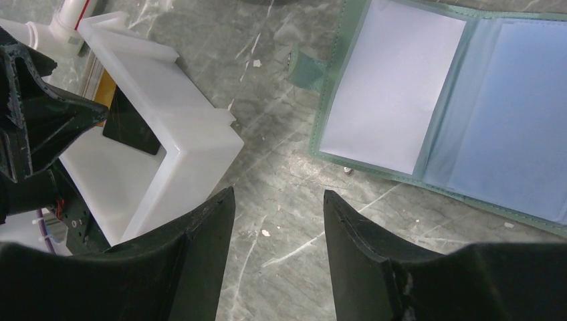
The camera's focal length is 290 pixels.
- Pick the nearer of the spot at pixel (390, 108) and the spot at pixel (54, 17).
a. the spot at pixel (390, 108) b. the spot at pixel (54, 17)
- a
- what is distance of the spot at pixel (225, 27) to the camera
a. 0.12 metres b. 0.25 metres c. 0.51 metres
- b
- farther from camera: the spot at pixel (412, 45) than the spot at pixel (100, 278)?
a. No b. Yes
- b
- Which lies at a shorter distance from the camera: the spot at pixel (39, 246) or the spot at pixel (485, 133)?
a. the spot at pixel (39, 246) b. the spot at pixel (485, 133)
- b
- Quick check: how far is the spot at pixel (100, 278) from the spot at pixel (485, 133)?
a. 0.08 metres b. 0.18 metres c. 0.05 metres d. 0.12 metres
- b
